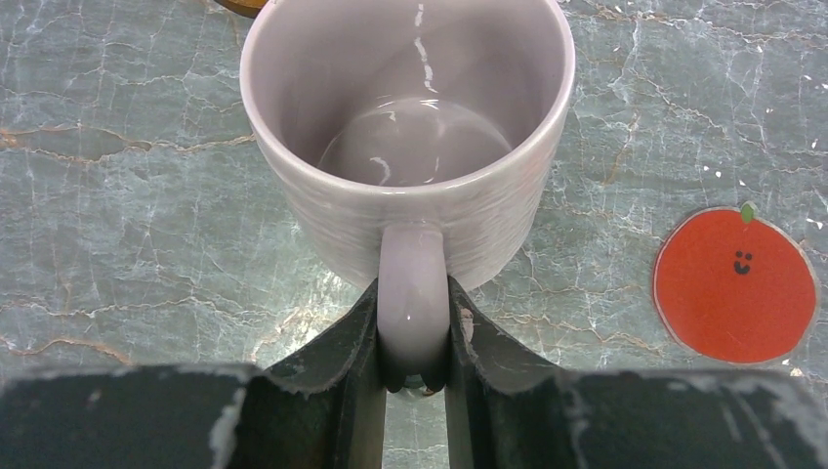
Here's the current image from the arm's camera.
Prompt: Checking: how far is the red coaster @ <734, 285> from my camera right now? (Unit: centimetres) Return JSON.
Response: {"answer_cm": 21.8}

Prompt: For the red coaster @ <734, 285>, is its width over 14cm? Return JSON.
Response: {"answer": false}

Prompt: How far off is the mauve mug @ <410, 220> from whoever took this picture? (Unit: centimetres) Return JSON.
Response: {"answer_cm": 11.6}

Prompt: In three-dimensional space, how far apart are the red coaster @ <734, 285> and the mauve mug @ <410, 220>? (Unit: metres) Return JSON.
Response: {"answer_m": 0.198}

